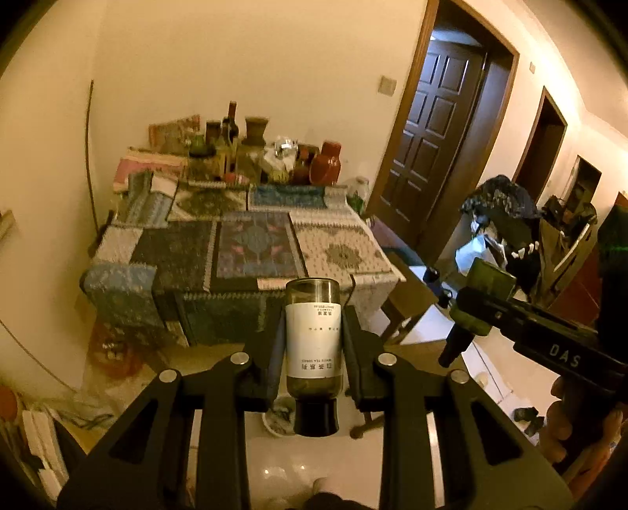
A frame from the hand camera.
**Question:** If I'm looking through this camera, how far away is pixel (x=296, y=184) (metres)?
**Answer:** 0.855 m

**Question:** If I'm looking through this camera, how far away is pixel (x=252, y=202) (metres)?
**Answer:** 0.739 m

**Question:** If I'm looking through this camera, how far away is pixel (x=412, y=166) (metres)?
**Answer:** 1.955 m

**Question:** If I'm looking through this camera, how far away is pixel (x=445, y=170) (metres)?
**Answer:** 1.669 m

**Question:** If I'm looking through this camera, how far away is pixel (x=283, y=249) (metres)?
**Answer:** 0.586 m

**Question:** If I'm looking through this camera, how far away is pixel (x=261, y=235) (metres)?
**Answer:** 0.613 m

